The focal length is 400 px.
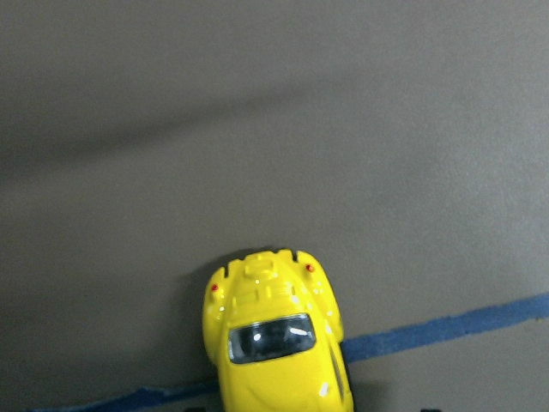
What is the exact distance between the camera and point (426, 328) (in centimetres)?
15.4

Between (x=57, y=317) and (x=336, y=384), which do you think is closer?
(x=336, y=384)

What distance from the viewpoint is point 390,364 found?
0.510 ft

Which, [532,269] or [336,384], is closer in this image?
[336,384]

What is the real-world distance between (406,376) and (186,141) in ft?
0.408

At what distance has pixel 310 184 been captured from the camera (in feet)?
0.487

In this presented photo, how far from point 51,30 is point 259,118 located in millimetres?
81

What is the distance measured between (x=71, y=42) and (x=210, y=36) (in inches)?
1.97

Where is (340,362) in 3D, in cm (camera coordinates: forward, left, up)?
(12.5, -2.0, -5.0)

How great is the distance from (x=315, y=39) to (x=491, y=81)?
0.067 meters

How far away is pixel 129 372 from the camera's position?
0.155m

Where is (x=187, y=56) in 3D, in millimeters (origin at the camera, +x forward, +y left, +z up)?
(143, 32, 54)

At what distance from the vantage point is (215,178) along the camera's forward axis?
148mm

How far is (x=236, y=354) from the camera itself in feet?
0.388

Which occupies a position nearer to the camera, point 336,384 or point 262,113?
point 336,384

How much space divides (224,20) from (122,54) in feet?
0.127

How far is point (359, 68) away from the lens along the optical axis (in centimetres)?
14.4

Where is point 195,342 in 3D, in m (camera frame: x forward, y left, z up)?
(0.154, 0.031, -0.054)

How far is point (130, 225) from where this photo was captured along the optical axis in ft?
0.489

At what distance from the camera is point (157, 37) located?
0.143 m

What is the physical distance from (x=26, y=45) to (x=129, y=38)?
38 millimetres
